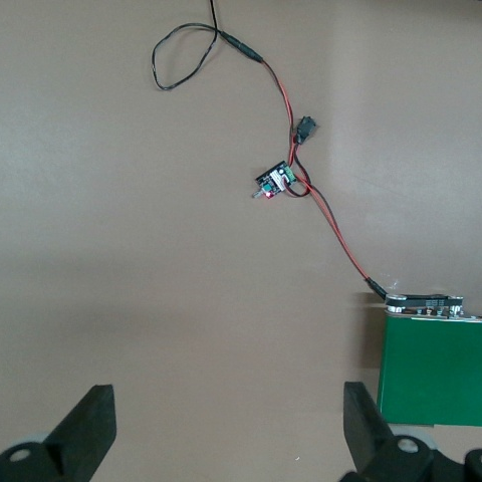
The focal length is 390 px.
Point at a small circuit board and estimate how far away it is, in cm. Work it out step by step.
Pixel: (278, 178)
Opposite edges: (253, 195), (290, 170)
Span in the image = √((290 - 253)² + (195 - 170)²) = 45 px
Actual span ≈ 6.5 cm
Depth = focal length × actual span / span in the image = 390 × 6.5 / 45 = 56.3 cm
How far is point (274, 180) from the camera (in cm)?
55.8
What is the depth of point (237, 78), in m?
0.55
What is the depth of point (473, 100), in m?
0.57
